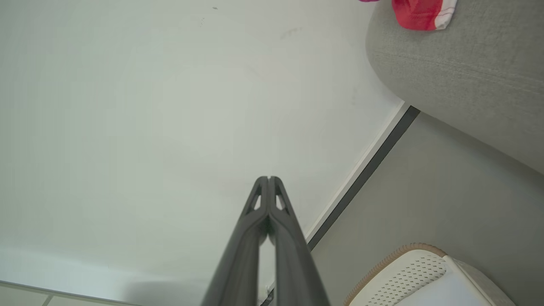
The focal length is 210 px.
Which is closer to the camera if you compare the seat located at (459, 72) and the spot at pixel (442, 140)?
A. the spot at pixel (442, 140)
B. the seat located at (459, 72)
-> B.
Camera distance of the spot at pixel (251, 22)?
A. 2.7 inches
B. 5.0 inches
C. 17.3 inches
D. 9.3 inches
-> C.
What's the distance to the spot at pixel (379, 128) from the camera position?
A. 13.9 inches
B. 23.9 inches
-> B.
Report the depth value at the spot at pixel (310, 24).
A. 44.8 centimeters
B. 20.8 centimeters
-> A.
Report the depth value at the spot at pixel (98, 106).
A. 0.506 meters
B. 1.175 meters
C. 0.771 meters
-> A.
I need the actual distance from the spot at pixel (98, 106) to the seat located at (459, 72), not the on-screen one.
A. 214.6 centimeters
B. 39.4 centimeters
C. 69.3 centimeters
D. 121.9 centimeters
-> C.
